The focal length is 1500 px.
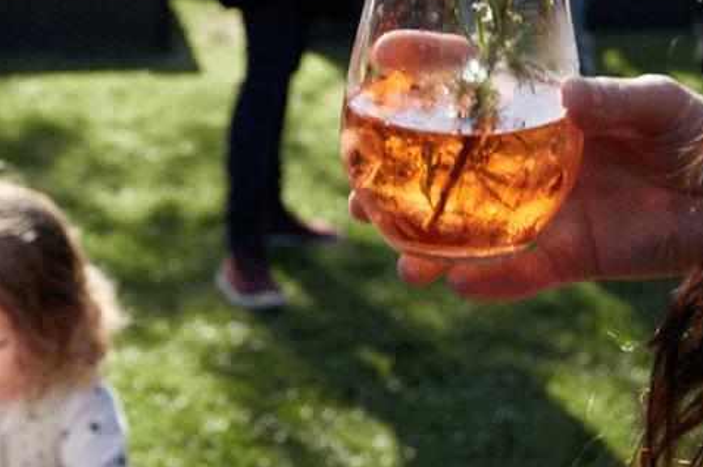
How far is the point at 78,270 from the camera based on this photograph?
2.82 meters

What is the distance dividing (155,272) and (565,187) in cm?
367

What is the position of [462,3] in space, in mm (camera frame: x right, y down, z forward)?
(89, -184, 1193)

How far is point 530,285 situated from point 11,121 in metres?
4.98

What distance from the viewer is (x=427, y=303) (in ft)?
15.3

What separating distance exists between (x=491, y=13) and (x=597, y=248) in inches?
14.5

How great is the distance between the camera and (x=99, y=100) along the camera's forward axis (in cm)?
652

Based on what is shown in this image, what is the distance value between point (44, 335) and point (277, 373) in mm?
1590

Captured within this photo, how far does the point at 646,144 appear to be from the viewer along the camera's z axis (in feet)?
4.72

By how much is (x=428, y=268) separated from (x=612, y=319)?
10.7 ft

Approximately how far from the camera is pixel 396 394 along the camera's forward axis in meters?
4.13

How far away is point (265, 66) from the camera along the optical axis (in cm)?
460

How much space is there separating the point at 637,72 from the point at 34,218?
4755mm

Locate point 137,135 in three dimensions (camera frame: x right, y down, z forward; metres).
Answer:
(-0.87, -0.40, 6.13)

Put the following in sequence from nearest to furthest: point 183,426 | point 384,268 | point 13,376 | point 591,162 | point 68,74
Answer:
point 591,162, point 13,376, point 183,426, point 384,268, point 68,74

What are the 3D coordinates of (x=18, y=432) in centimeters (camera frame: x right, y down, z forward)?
(-59, 35, 271)

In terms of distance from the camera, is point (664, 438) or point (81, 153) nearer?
point (664, 438)

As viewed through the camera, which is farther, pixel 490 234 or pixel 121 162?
pixel 121 162

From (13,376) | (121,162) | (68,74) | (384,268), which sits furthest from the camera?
(68,74)

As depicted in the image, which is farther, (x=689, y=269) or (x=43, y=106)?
(x=43, y=106)

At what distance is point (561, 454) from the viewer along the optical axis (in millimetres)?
3823

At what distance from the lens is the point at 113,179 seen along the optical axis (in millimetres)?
5620

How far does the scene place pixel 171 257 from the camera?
4967 millimetres
